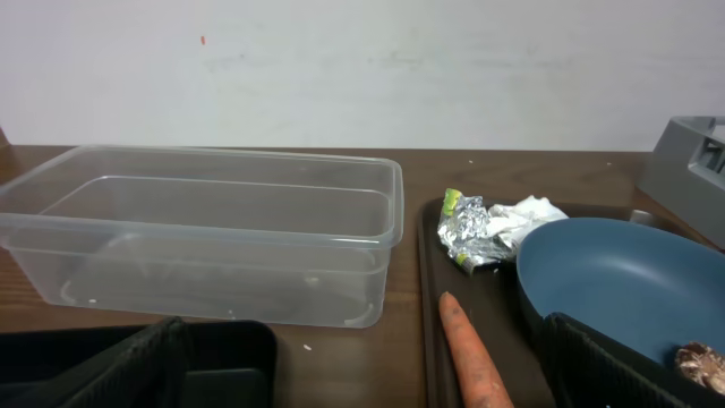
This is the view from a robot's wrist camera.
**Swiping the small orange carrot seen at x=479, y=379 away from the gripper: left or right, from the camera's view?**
right

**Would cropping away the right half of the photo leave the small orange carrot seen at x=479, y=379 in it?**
no

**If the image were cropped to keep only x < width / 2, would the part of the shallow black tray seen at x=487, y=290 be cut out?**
yes

